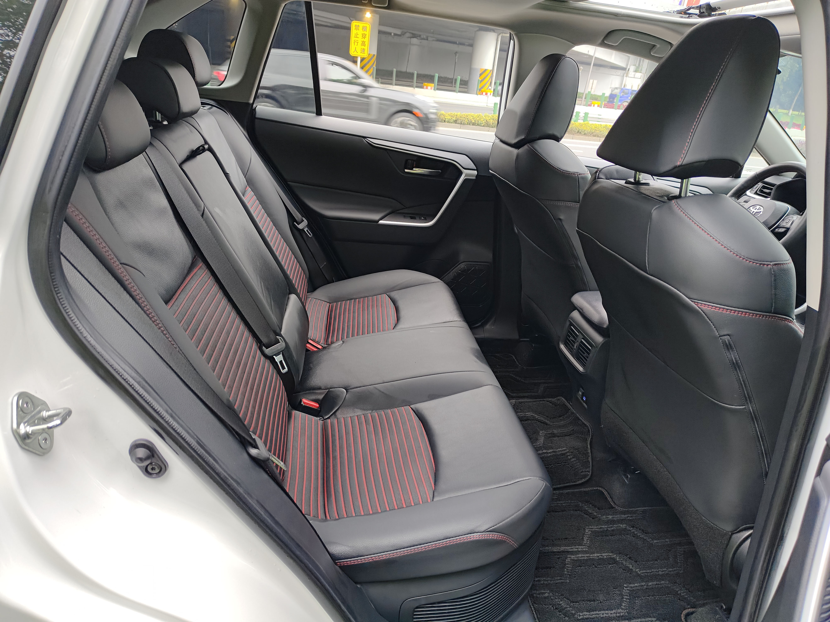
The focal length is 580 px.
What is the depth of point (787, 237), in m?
1.798
